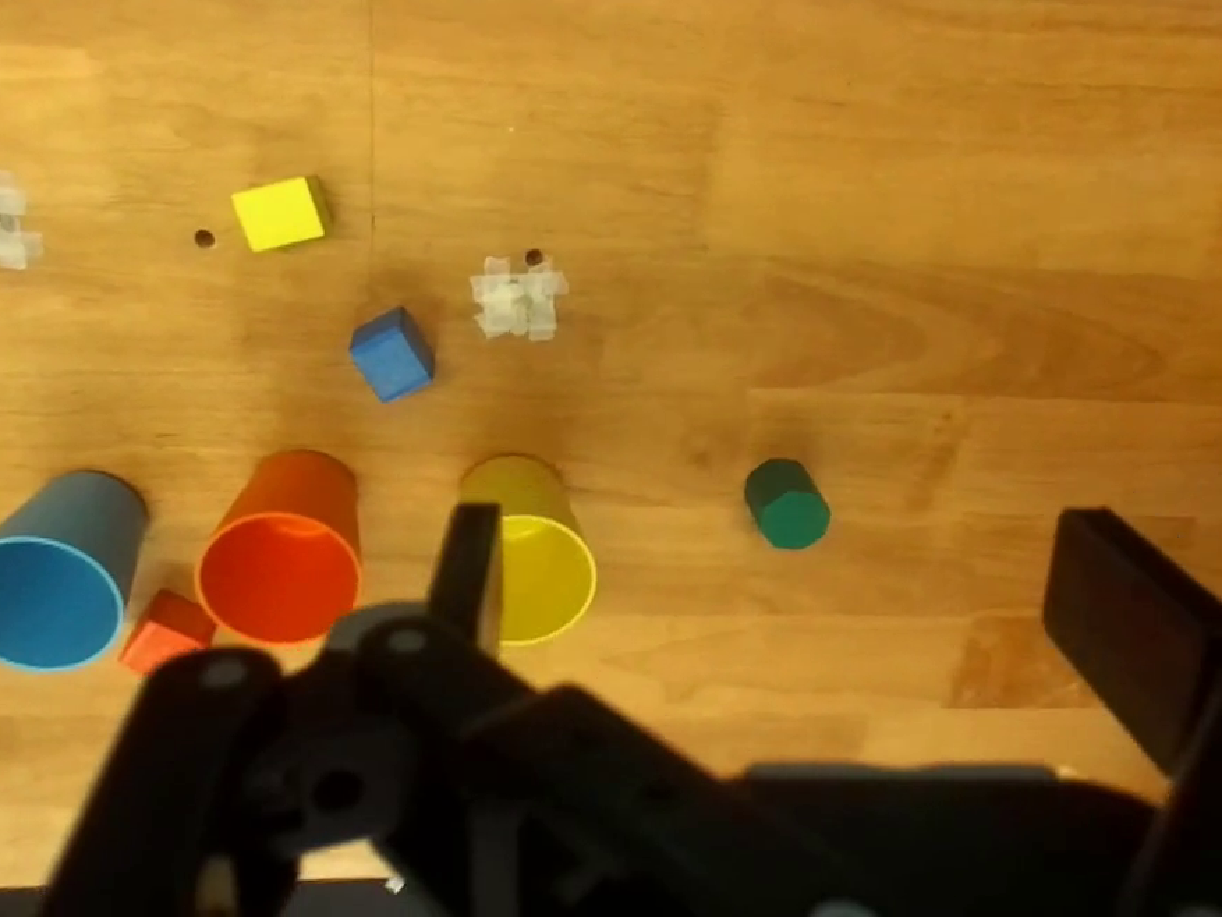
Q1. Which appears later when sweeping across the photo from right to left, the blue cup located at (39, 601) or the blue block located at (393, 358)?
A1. The blue cup.

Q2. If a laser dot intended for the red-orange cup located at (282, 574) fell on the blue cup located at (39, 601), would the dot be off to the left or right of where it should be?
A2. Left.

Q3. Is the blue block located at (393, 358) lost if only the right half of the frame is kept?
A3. Yes.

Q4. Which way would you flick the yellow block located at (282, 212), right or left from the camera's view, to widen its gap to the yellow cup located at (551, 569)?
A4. Left.

